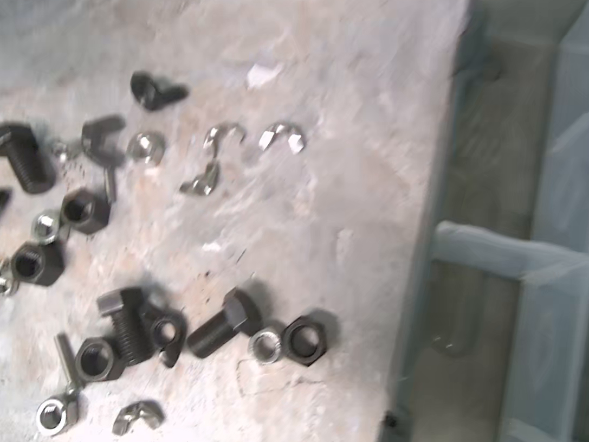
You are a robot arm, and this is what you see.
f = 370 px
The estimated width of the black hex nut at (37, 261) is thirty-three millimetres.
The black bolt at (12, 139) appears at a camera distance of two hundred thirty-six millimetres.
